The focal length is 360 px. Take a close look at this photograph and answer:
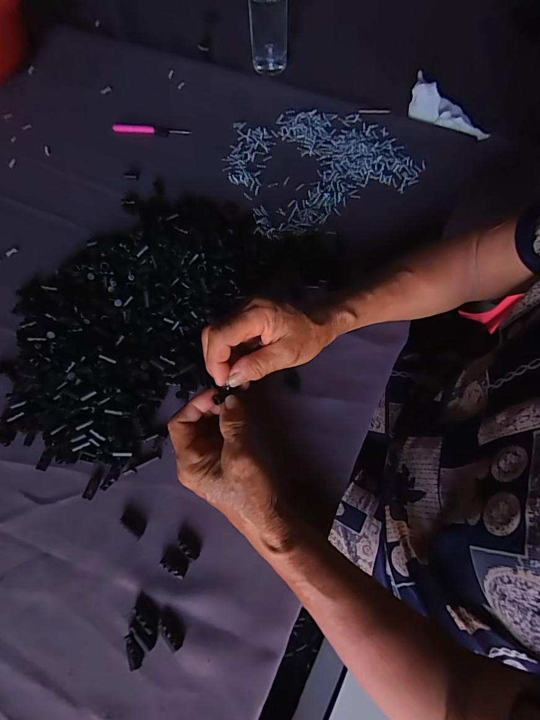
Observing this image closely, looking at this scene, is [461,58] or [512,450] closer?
[512,450]

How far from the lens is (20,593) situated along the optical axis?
307 mm

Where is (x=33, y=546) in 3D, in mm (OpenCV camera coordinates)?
(-213, 168, 320)

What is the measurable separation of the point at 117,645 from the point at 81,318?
1.013 ft

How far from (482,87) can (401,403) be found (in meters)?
0.73

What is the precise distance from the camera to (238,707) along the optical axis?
0.27 m

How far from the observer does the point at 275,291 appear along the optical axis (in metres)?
0.41

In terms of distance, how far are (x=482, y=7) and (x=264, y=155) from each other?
0.56 meters

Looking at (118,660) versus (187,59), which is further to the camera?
(187,59)

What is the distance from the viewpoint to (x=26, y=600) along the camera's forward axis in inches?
11.96

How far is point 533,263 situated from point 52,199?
0.56m

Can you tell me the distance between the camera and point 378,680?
0.25 metres

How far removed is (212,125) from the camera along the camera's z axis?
542mm

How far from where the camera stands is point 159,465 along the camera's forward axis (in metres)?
0.34

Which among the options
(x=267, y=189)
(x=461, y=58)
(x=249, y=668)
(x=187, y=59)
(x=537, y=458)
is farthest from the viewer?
(x=461, y=58)

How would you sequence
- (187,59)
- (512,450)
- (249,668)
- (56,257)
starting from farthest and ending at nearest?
(187,59) > (56,257) > (249,668) > (512,450)

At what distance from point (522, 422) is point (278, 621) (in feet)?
0.81

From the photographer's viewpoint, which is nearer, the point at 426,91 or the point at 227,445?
the point at 227,445

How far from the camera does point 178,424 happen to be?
287 millimetres

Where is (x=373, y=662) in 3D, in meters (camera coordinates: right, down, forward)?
(0.072, 0.212, 0.250)

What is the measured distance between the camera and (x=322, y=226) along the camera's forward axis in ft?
1.49

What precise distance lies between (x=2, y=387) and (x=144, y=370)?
155 millimetres

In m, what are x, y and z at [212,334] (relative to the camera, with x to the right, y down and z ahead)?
(-0.044, -0.020, 0.275)
